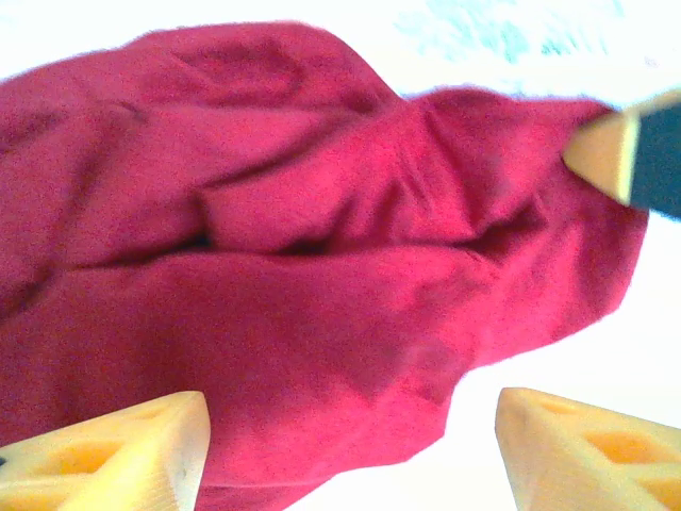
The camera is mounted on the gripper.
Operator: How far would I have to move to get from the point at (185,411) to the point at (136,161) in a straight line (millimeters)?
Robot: 138 mm
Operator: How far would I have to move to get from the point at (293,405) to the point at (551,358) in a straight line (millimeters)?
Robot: 211 mm
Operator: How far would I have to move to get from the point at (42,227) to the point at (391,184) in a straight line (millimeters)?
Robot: 162 mm
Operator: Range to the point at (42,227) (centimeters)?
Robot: 19.0 cm
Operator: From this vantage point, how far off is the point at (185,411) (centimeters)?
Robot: 8.2 cm
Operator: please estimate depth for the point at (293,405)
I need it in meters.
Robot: 0.147 m
